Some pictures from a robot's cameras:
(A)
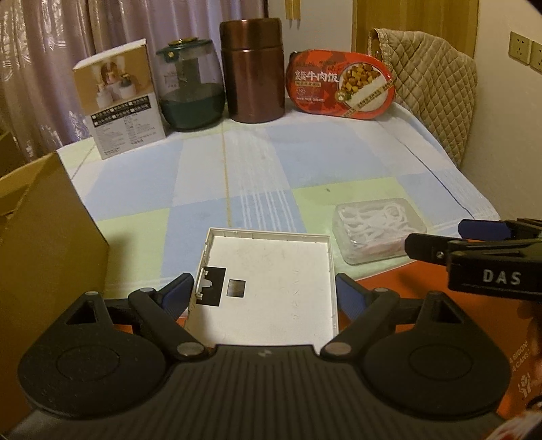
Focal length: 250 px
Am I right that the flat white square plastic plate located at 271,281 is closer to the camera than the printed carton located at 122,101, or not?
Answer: yep
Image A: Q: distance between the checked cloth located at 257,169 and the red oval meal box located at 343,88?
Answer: 25.0 cm
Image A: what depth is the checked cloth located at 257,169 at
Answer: 33.4 cm
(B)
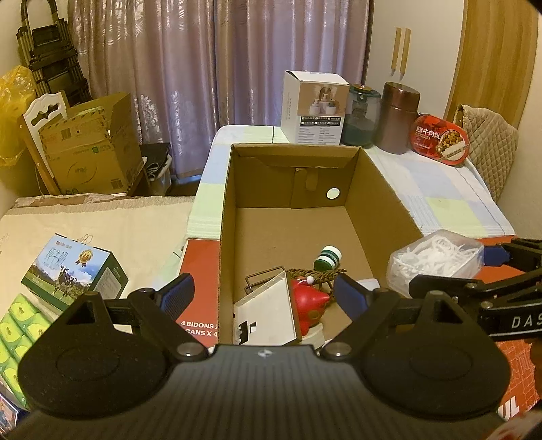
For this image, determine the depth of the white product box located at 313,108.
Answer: 56.0 cm
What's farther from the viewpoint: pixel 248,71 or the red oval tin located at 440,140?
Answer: pixel 248,71
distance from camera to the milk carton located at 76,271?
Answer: 49.2 cm
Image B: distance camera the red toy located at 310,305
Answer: 24.4 cm
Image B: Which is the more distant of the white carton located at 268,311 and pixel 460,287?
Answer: the white carton located at 268,311
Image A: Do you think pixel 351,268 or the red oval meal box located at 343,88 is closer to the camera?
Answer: pixel 351,268
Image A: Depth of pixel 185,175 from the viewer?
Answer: 33.4 cm
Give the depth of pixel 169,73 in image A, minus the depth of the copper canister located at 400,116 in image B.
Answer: -23.6 cm
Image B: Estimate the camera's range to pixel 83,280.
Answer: 47.6 cm
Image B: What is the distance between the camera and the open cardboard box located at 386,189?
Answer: 31.1 cm
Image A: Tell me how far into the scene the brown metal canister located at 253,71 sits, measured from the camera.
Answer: 38.0 cm
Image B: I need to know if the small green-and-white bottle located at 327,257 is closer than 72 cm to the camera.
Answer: yep
